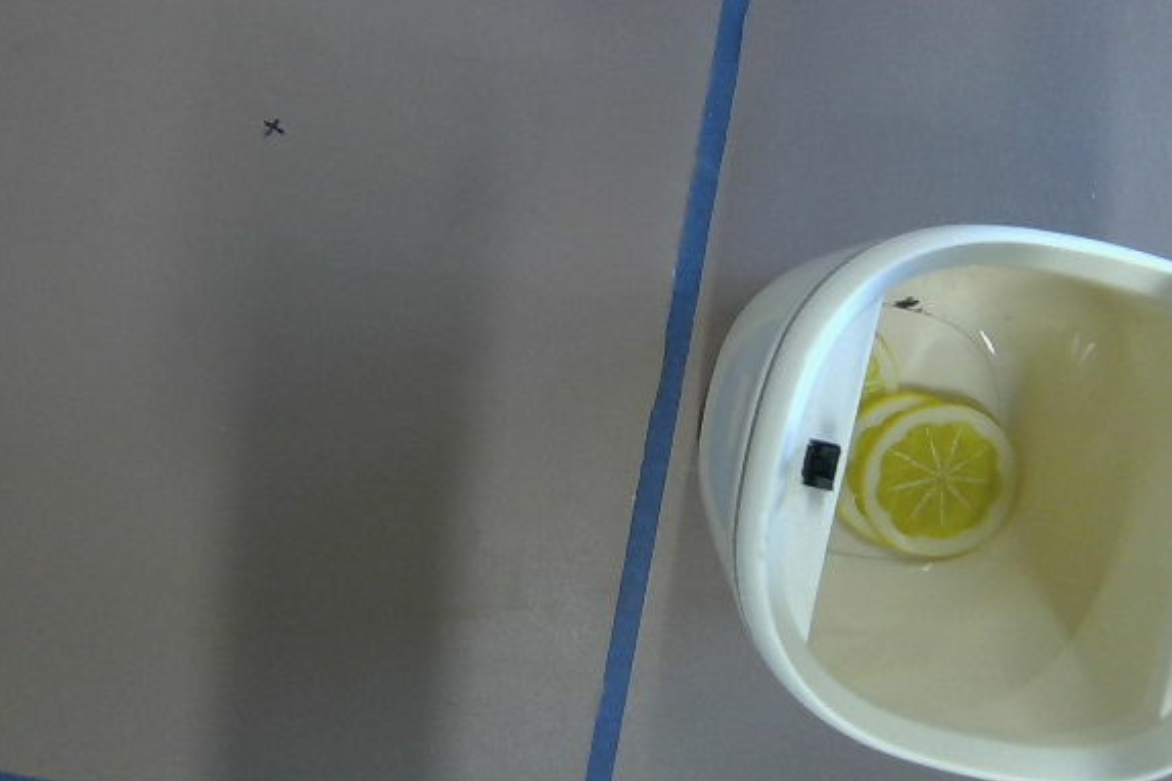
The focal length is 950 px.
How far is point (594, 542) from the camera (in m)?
0.366
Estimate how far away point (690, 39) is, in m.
0.356
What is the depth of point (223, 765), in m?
0.373
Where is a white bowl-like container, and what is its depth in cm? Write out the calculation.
Pixel: (1050, 739)
Opposite edges: (955, 227), (955, 773)
Size in the image = 773 - 227 = 546 px
Actual size ≈ 13.2 cm
Distance = focal length × actual size / size in the image = 950 × 13.2 / 546 = 23.0 cm
